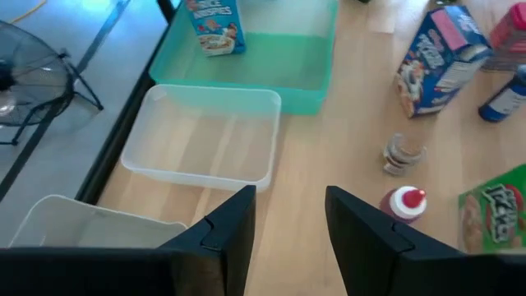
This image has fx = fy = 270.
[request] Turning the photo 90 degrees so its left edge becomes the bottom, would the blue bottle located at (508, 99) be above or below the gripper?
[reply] above
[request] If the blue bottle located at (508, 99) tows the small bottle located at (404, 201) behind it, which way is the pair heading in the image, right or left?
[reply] right
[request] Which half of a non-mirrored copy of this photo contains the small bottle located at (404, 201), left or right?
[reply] right
